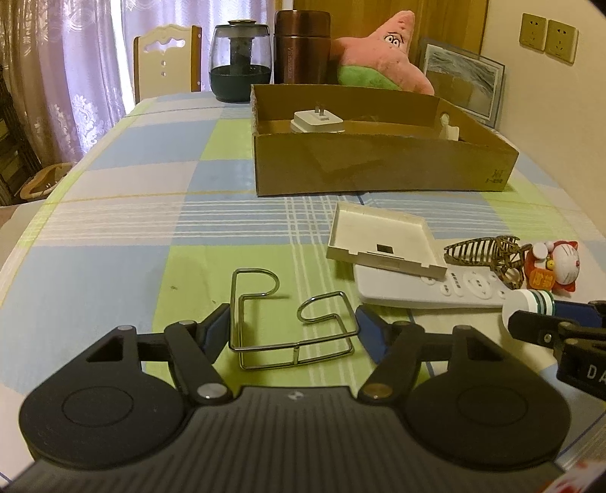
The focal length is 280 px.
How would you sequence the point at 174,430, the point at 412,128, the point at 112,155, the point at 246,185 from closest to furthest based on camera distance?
the point at 174,430, the point at 246,185, the point at 112,155, the point at 412,128

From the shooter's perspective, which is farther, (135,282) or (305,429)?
(135,282)

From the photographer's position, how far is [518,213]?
0.919 ft

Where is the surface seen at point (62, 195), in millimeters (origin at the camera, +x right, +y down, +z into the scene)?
(-293, -58, 263)

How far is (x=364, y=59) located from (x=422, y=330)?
52.4 cm

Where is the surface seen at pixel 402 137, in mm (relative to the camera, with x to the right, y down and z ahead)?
(101, -97, 242)

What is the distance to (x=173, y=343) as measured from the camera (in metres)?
0.083

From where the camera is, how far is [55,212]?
238 mm

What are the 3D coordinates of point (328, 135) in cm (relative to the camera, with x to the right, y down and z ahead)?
(2.9, -9.1, 23.3)

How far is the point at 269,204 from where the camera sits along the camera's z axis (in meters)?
0.263

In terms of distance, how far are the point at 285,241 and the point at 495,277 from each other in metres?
0.180

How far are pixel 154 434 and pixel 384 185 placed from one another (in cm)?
28.5

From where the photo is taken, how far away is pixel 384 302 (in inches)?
6.59

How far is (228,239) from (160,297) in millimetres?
74

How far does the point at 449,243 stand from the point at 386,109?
0.297 metres

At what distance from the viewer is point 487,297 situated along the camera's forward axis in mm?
172

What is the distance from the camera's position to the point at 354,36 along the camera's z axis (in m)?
0.494

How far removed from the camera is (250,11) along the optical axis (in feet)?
3.356

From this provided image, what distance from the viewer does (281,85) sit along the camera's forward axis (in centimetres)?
38.3

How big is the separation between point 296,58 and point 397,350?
522 mm

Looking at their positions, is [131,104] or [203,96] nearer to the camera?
[203,96]

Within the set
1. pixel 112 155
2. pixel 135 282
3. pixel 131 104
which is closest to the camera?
pixel 135 282

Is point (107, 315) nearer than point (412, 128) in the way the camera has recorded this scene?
Yes
